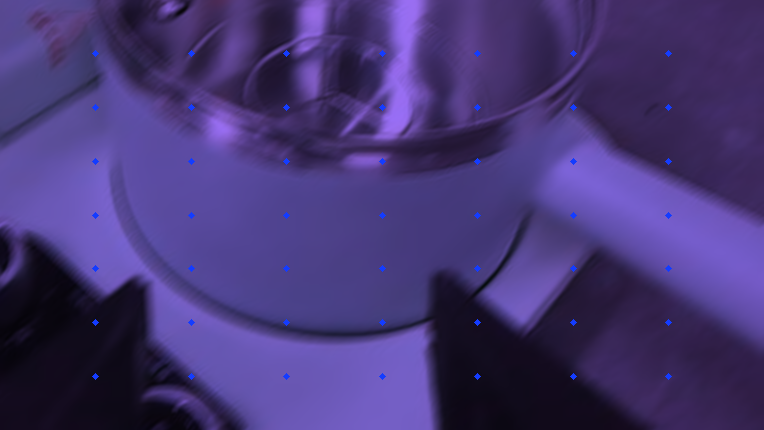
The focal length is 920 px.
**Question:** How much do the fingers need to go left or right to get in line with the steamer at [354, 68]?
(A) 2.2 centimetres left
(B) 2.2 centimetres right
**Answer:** B

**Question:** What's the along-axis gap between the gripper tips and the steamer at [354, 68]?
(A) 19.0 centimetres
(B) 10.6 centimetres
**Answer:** A

